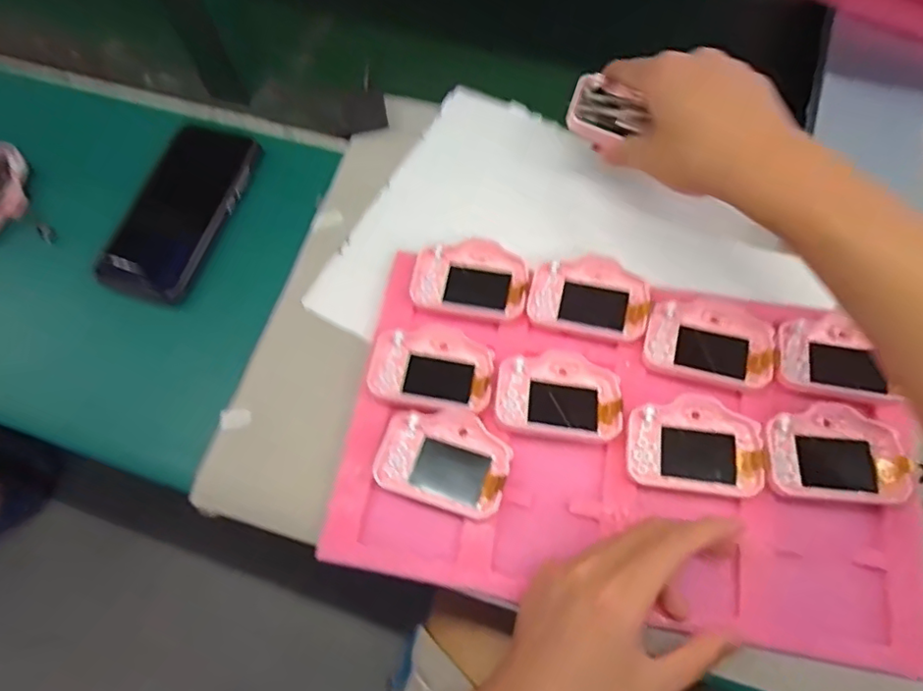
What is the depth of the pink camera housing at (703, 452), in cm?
38.4
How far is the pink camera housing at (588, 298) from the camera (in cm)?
42.9
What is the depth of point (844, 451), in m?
0.370
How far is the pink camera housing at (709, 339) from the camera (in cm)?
41.1
